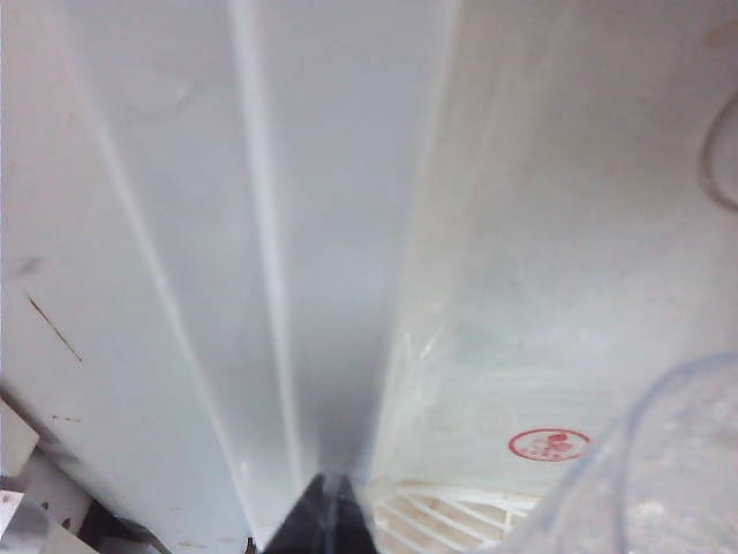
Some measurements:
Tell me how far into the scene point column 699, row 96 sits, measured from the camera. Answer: Roughly 78 mm.
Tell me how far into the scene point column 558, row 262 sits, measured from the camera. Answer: Roughly 106 mm.
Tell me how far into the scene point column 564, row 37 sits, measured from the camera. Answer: Roughly 73 mm.
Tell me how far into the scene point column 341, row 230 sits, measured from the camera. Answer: Roughly 112 mm.
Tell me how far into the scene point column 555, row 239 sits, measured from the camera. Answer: Roughly 101 mm.
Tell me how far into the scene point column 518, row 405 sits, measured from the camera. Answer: Roughly 156 mm.
